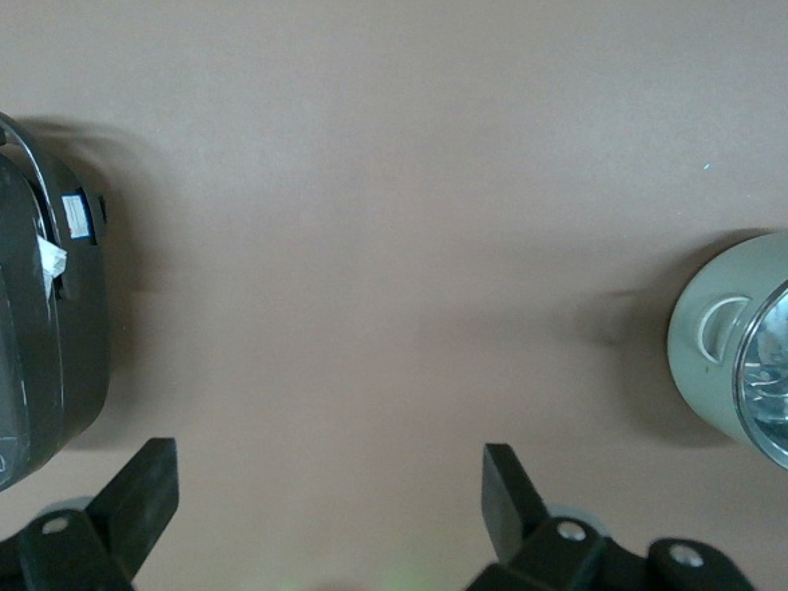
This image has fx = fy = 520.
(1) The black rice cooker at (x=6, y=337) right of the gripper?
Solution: no
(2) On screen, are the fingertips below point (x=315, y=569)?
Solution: No.
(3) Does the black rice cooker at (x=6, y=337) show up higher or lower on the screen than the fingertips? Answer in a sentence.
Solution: In the image, the black rice cooker at (x=6, y=337) appears higher than the fingertips.
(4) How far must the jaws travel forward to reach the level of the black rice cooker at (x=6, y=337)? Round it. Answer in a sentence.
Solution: Measured along the approach axis, the fingertips are short of the black rice cooker at (x=6, y=337) by 30 centimeters.
